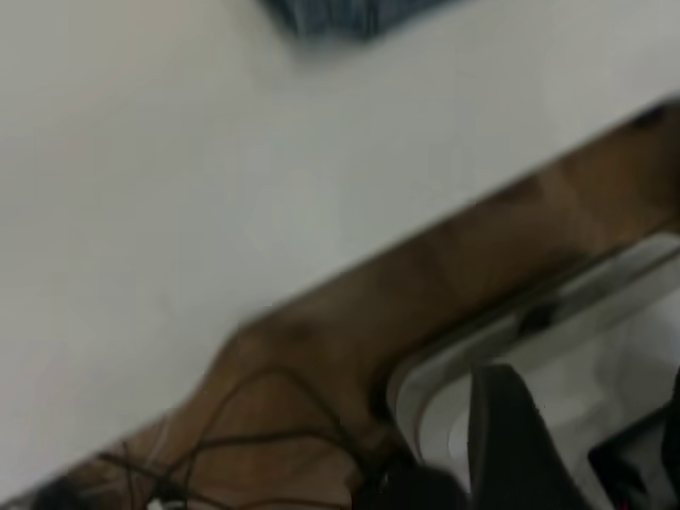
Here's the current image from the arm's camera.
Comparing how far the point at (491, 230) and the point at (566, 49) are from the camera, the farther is the point at (491, 230).
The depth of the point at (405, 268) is 1174 millimeters.
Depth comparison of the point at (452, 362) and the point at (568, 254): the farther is the point at (568, 254).
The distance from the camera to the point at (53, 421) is 373 millimeters.
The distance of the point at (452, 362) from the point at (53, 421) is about 738 millimeters.
